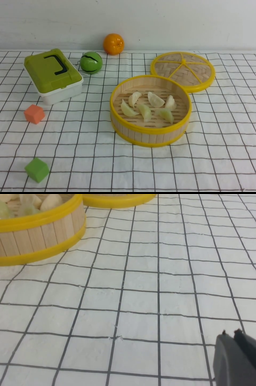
est. distance pixel (x=27, y=244) to the steamer at pixel (x=23, y=236): 1.3 centimeters
closest to lens, the steamer at pixel (x=23, y=236) or pixel (x=128, y=312): pixel (x=128, y=312)
farther object (pixel (x=214, y=247) | pixel (x=169, y=369)): pixel (x=214, y=247)
pixel (x=27, y=244) distance to camera: 34.7 centimeters
depth at pixel (x=153, y=321): 27.8 centimeters
pixel (x=60, y=343) distance from viewpoint: 25.5 centimeters
3D dist pixel (x=214, y=247) to pixel (x=169, y=369): 24.3 centimeters
